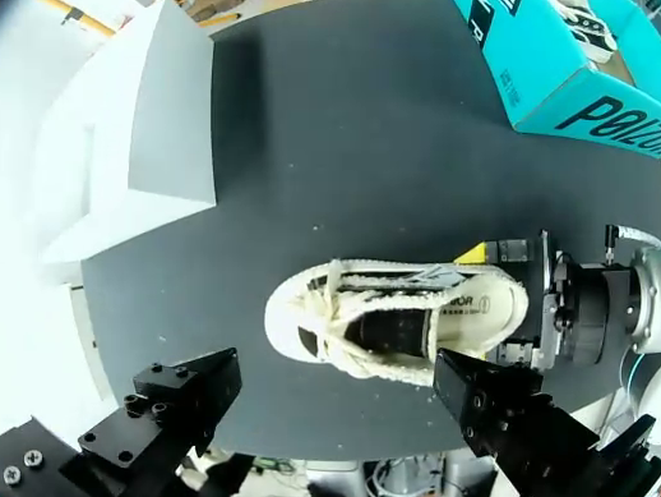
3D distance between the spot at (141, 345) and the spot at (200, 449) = 41.3 cm.
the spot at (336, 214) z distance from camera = 28.8 cm.
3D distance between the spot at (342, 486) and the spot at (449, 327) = 96.5 cm.
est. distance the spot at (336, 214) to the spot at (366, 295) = 11.4 cm.
